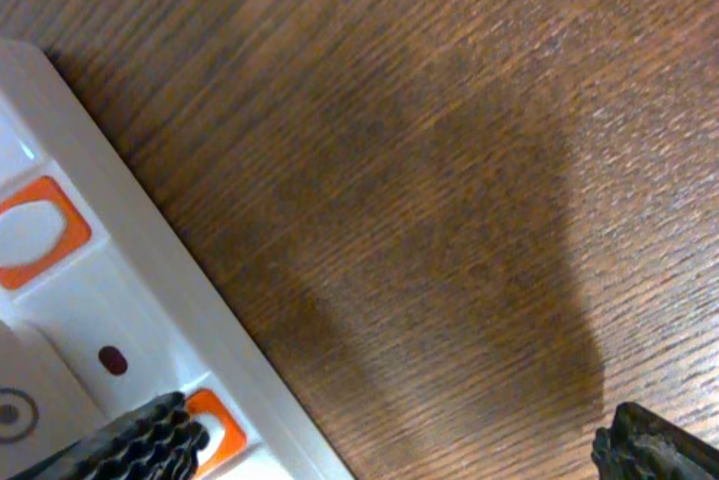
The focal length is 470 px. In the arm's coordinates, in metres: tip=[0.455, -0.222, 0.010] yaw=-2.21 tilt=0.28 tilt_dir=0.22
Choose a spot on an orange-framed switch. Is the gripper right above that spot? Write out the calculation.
Orange-framed switch: pixel (212, 424)
Going straight down, the gripper lands at: (417, 380)
Error right in the image ≈ -0.041 m
Error up in the image ≈ -0.004 m
Image right, in the arm's axes = (cos(yaw), sin(yaw)) = (cos(-2.21), sin(-2.21)) = (-0.597, -0.803)
Image up, in the arm's axes = (-sin(yaw), cos(yaw)) = (0.803, -0.597)
Move = error right × image right + error up × image up = -0.041 × (-0.597, -0.803) + (-0.004) × (0.803, -0.597) = (0.021, 0.035) m
Target = tip + move = (0.455, -0.222) + (0.021, 0.035) = (0.476, -0.187) m
Distance to move = √(0.021² + 0.035²) = 0.041 m
Lined up (within 0.02 m)? 0.041 ≥ 0.02, so no
